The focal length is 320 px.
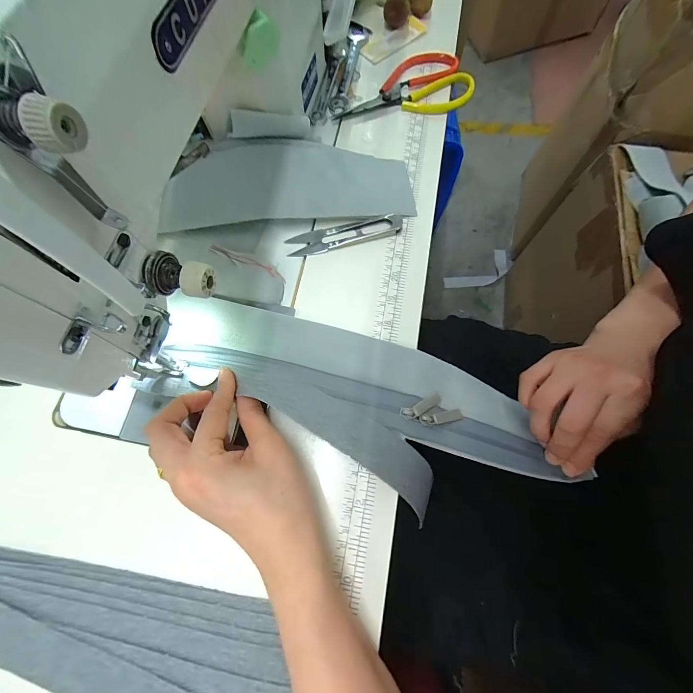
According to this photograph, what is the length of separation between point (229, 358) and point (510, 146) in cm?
134.0

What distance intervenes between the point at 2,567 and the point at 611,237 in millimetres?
904

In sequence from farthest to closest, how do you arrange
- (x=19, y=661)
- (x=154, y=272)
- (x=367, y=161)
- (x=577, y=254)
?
(x=577, y=254) > (x=367, y=161) > (x=19, y=661) > (x=154, y=272)

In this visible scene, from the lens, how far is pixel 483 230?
1120 millimetres

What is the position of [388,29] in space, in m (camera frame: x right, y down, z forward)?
(0.053, -0.400, 0.408)

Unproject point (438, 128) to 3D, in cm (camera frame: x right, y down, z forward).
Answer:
(10.9, -25.6, 38.0)

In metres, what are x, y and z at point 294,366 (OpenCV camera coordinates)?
(-0.045, 0.018, 0.280)

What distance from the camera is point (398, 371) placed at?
28.3 cm

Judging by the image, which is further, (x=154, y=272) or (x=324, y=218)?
(x=324, y=218)

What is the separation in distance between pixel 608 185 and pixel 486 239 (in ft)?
1.639

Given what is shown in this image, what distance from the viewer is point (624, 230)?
0.574 meters

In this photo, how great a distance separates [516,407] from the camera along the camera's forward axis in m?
0.316

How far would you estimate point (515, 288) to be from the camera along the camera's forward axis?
37.60 inches

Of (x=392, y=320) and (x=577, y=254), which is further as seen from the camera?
(x=577, y=254)

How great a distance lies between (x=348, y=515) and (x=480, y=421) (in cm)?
13.9

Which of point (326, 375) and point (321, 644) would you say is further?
point (326, 375)

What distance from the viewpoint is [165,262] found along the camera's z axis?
7.23 inches

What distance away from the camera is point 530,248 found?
92.3cm

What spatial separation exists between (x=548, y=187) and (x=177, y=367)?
1.111 m

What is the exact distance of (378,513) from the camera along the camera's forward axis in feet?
0.817

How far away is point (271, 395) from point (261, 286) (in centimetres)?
11.6

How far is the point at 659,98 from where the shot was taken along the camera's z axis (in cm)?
60.1

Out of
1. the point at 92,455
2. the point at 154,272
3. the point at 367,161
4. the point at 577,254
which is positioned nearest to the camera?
the point at 154,272
